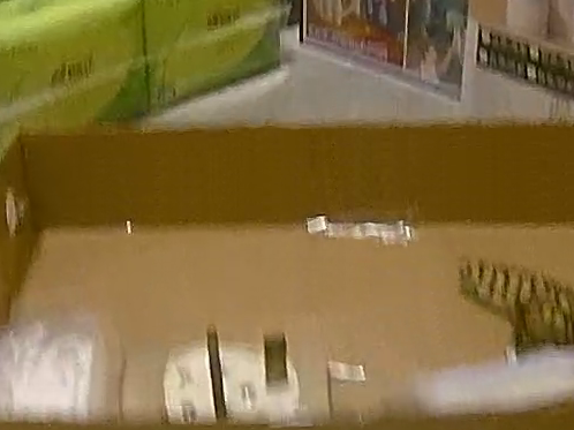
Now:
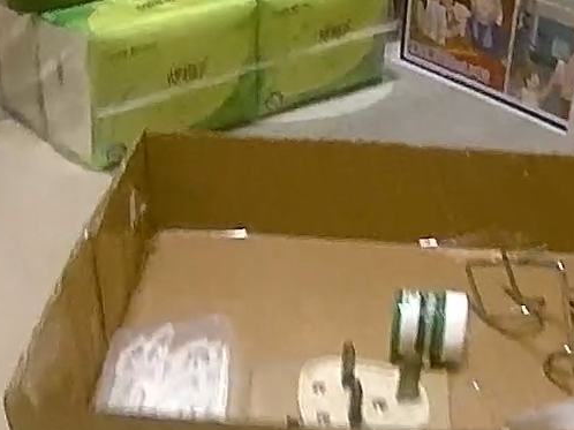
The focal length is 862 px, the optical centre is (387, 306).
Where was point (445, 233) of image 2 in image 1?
[334, 212]
